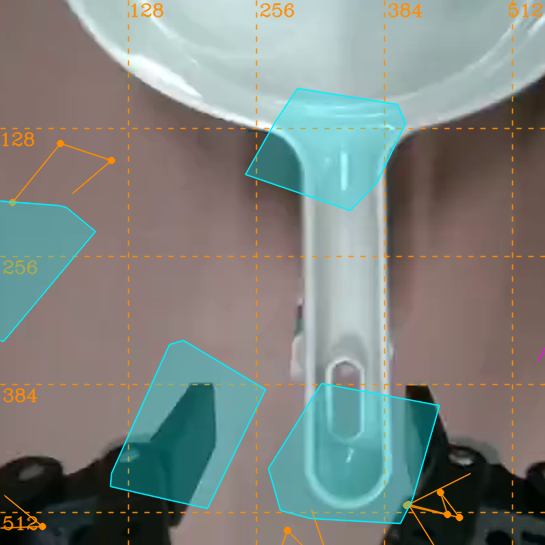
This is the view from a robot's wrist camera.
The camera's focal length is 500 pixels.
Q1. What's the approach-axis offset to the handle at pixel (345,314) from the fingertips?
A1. 1.4 cm

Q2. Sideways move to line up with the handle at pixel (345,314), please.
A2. right 1.0 cm

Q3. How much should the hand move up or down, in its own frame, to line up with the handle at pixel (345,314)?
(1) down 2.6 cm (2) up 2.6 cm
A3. 2

